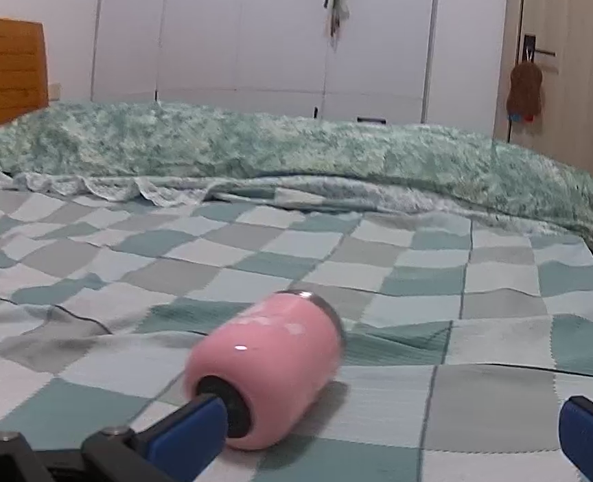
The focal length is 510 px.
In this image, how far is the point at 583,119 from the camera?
6.161 feet

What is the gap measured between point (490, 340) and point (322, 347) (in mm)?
170

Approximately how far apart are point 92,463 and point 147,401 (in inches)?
11.95

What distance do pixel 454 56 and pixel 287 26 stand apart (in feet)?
2.440

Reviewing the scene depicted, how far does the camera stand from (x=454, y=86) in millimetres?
2012

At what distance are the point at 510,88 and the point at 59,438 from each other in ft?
6.734

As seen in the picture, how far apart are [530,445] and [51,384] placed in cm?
37.2

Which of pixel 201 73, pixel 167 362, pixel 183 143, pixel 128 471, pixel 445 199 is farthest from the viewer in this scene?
pixel 201 73

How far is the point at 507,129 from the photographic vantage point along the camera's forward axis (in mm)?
1985

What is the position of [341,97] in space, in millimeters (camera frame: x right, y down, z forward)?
(180, -623, 2162)

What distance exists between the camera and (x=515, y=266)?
647 mm

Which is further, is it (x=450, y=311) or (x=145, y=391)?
(x=450, y=311)

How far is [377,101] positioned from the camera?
2.119 meters

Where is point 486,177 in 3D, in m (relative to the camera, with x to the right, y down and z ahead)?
(0.370, -0.129, 0.954)

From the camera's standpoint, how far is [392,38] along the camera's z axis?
6.692 ft

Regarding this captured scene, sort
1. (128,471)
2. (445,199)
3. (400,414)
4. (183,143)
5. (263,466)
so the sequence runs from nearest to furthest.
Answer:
(128,471), (263,466), (400,414), (445,199), (183,143)

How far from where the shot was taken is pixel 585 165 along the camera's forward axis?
1.917 meters

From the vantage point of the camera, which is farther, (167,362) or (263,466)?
(167,362)

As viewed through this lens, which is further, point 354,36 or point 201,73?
point 201,73

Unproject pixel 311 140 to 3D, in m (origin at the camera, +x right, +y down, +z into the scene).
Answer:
(0.029, -0.213, 1.074)

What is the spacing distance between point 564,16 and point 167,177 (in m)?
1.754

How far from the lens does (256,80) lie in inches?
88.74

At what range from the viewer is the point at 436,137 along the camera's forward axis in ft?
3.439
